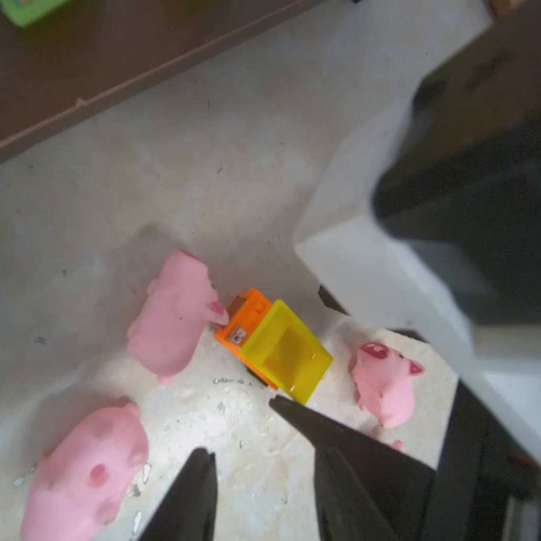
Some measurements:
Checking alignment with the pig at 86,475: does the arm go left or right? Left
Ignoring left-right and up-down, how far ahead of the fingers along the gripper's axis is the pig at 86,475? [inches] 0.3in
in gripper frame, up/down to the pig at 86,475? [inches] 0.9in down
